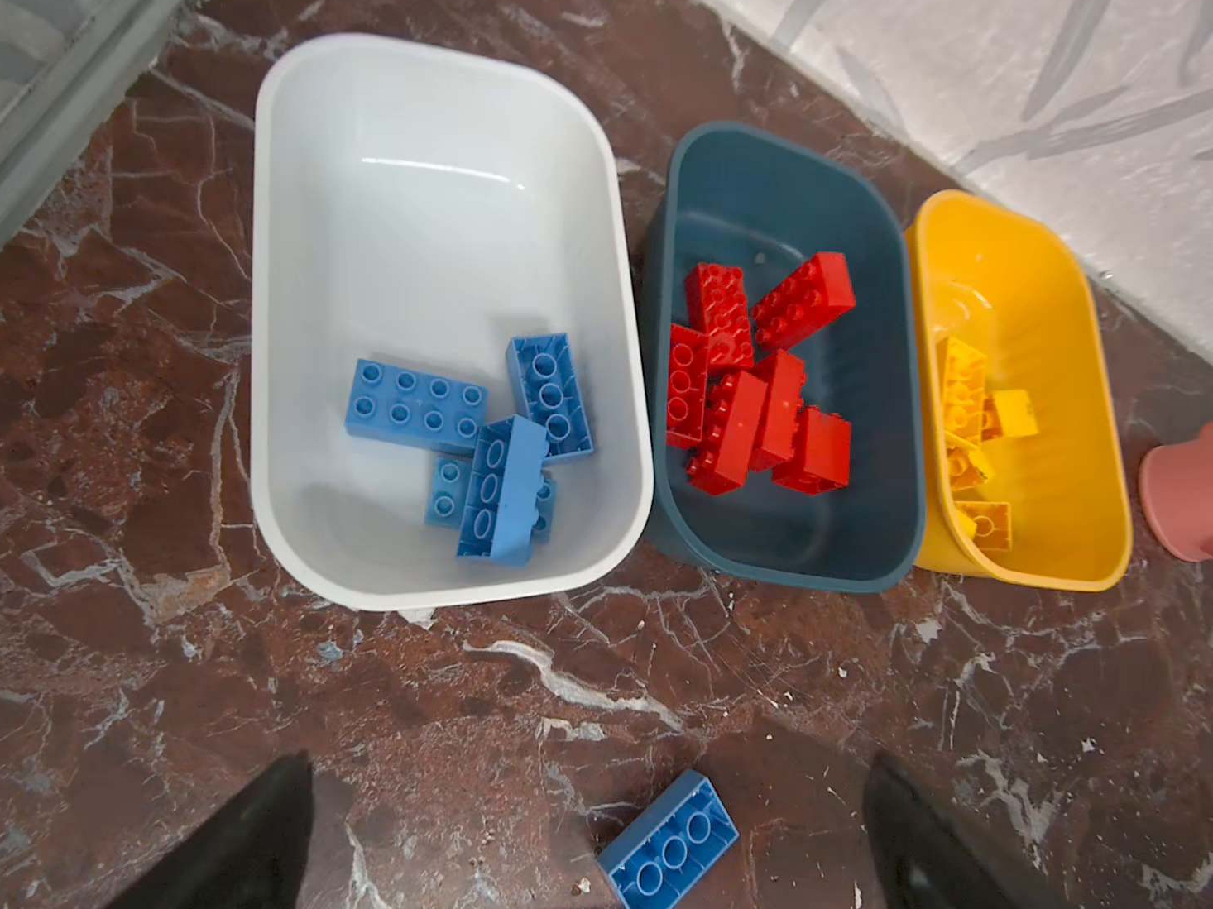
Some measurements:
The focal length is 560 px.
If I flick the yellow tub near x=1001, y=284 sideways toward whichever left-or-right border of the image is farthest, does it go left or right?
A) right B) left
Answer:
B
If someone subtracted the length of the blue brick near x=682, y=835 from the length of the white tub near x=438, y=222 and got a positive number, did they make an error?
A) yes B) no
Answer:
B
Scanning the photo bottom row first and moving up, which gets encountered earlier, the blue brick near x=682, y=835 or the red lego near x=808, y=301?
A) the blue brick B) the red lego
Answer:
A
